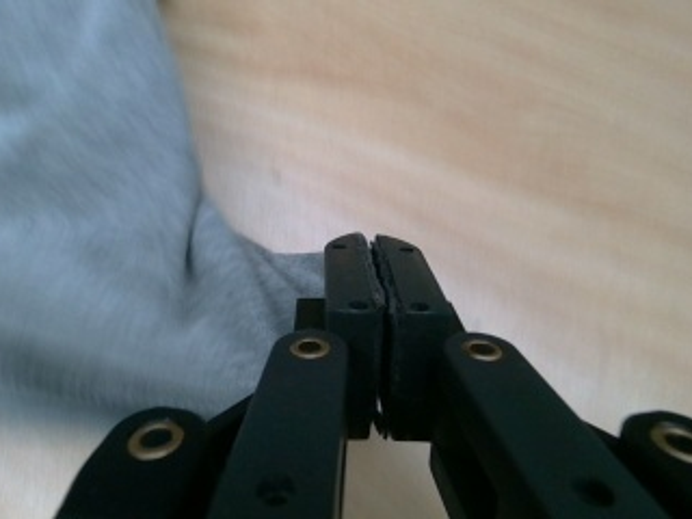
| the cloth at pixel (24,217) depth estimate (centimetres) | 11.0 |
| depth to point (509,31) (centimetres) | 18.7 |
| point (433,331) compared to point (392,61), nearer | point (433,331) |
